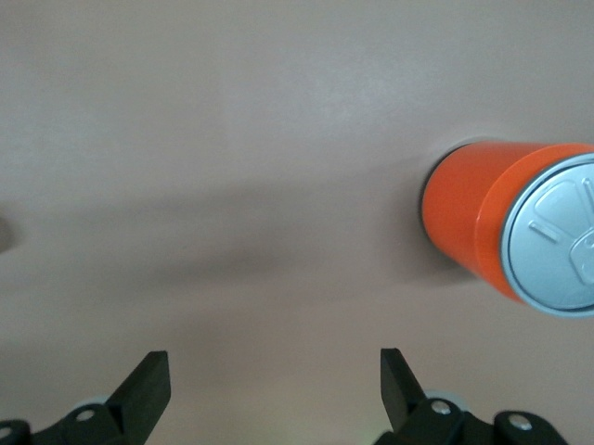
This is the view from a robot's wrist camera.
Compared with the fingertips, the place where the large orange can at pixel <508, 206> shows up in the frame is higher.
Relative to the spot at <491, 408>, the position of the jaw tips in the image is higher.
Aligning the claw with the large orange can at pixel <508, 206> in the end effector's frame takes 21 cm right and 6 cm up.
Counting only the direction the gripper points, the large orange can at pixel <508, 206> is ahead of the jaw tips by 18 cm.
